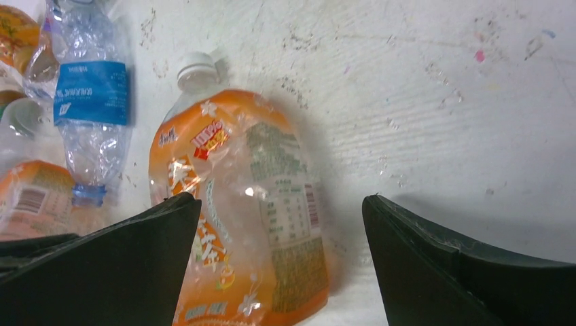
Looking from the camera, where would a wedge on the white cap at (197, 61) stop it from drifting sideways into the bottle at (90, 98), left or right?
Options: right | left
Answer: left
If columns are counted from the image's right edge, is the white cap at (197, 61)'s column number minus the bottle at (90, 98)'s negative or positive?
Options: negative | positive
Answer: negative
